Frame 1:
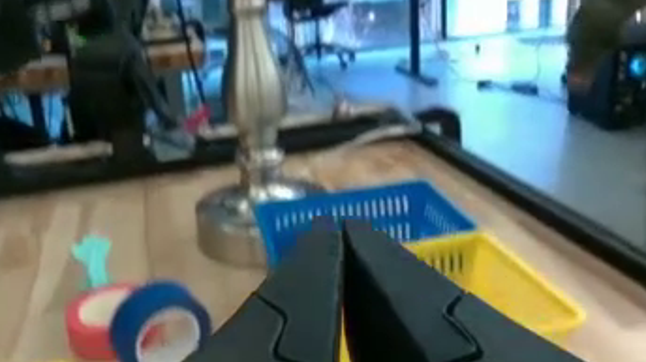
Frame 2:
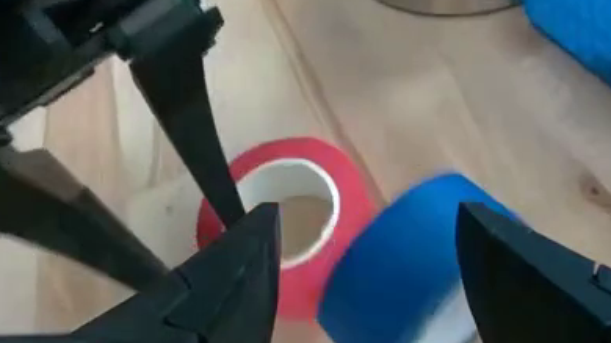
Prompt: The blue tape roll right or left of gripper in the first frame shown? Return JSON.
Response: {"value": "left"}

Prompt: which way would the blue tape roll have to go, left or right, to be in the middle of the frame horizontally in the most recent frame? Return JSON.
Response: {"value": "left"}

